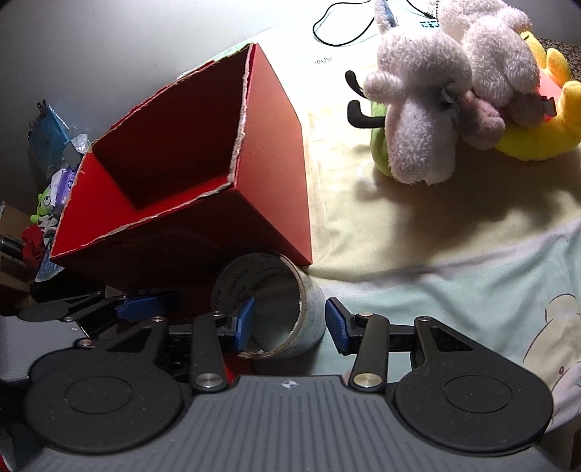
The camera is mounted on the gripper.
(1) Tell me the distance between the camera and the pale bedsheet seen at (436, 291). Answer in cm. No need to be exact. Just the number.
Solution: 19
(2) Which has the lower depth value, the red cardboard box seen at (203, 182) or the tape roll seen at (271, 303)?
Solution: tape roll
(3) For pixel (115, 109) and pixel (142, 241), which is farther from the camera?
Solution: pixel (115, 109)
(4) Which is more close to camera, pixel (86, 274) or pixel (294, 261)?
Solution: pixel (294, 261)
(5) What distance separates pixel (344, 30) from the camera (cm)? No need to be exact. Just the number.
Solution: 39
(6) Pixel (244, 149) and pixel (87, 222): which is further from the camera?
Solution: pixel (87, 222)
